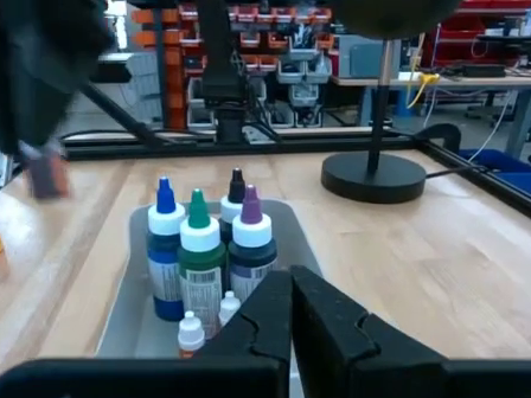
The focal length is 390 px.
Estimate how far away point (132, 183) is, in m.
0.597
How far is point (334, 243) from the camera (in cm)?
43.1
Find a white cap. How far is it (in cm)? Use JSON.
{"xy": [191, 336], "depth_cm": 25.2}
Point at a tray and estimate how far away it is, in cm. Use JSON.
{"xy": [138, 335], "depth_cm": 29.3}
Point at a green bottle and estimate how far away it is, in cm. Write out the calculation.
Pixel: (204, 249)
Edges: (179, 264), (224, 264)
Span in pixels = 224 - 179 = 45 px
Actual span ~ 3.1 cm
Distance from the camera = focal length * actual span / span in pixels = 390 * 3.1 / 45 = 26.9 cm
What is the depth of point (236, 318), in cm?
7.3
